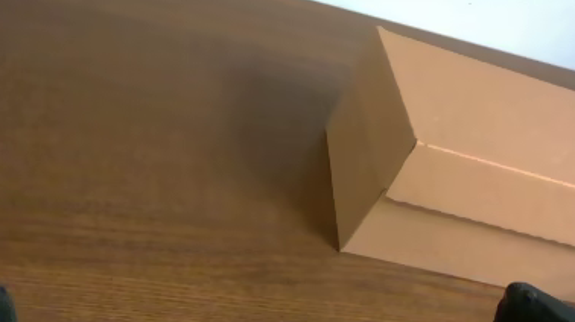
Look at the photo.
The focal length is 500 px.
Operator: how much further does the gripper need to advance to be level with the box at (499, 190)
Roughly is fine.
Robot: ~7 in
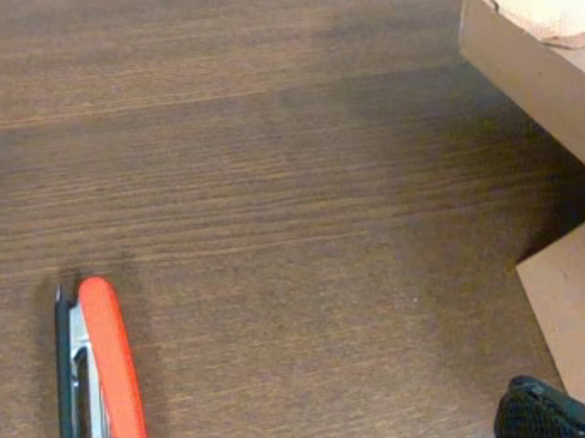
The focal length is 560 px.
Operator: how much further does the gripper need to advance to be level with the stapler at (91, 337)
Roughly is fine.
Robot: ~6 in
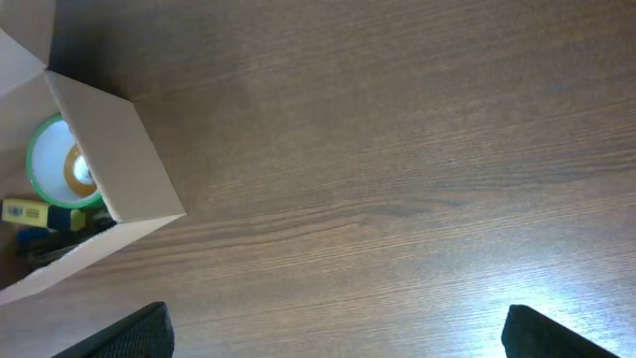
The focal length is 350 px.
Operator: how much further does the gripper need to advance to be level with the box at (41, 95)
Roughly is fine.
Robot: ~9 in
